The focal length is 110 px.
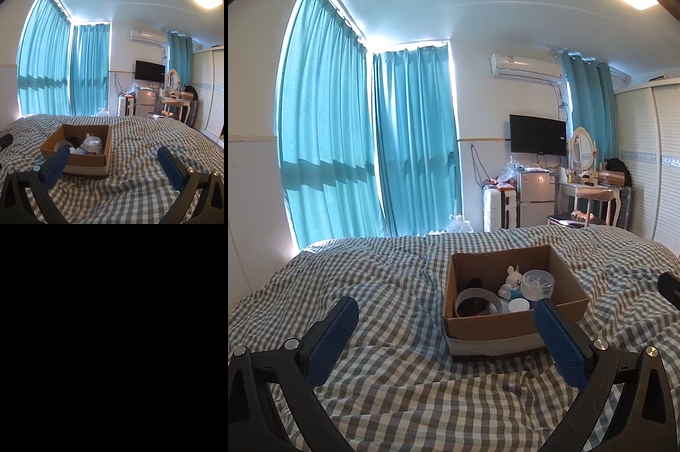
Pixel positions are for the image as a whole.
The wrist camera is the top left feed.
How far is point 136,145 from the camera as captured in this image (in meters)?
0.433

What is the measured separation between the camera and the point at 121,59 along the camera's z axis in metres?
2.160

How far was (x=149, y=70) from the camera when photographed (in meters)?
2.140

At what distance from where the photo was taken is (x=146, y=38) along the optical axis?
6.179 ft

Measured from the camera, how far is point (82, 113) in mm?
2535

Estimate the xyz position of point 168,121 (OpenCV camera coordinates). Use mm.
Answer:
(416, 67, 708)

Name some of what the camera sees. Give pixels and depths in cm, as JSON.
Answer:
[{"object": "box", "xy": [86, 162], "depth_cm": 26.4}]

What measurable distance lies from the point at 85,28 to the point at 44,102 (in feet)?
6.659

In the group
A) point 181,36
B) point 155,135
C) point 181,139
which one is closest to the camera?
point 181,139

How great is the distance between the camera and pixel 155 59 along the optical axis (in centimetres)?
212.7

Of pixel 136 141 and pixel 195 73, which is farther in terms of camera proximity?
pixel 195 73

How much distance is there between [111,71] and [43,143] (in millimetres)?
2200

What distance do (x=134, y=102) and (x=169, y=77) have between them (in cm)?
112.1

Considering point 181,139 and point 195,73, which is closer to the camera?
point 181,139

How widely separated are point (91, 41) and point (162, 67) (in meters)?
1.765

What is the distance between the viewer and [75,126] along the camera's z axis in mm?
437

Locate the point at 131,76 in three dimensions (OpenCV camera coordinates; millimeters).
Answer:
(430, -797, 2247)

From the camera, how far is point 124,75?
2.249m
